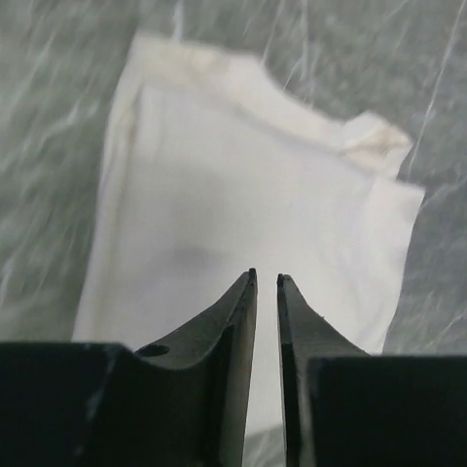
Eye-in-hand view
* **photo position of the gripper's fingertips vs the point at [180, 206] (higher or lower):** lower
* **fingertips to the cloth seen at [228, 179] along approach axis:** 4 inches
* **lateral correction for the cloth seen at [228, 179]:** left
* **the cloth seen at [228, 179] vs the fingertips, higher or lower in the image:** higher
